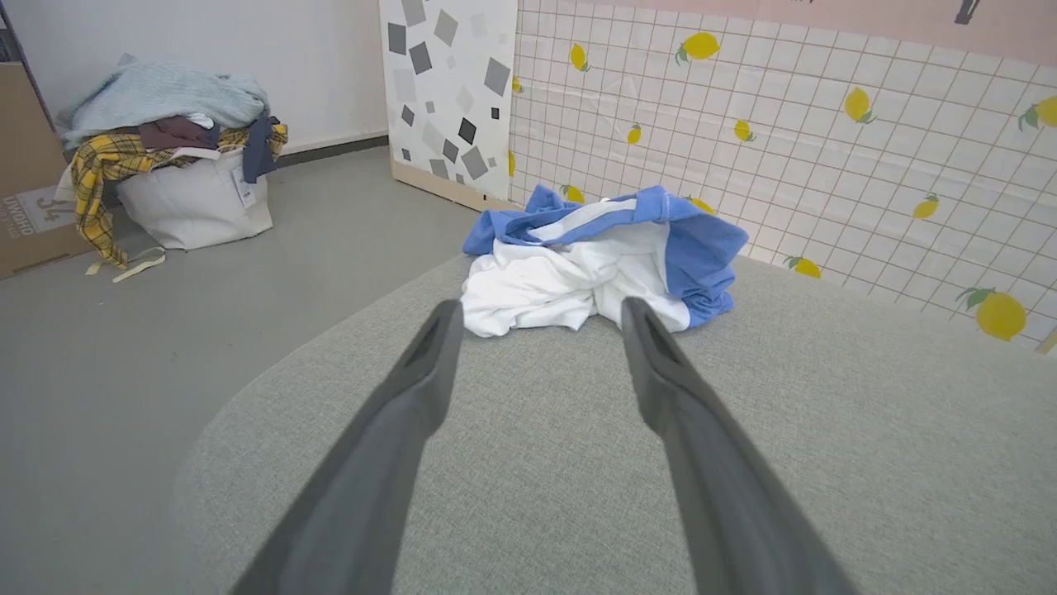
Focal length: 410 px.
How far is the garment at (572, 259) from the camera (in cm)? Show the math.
True size ~ 21.2 cm
Opposite edges: (474, 262), (735, 255)
Size in pixels = sqrt((735 - 474)**2 + (262 - 255)**2) = 261 px
Depth = focal length * true size / size in pixels = 410 * 21.2 / 261 = 33.3 cm
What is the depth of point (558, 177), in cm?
116.4
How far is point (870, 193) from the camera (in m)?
0.774
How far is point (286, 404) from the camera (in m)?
0.271
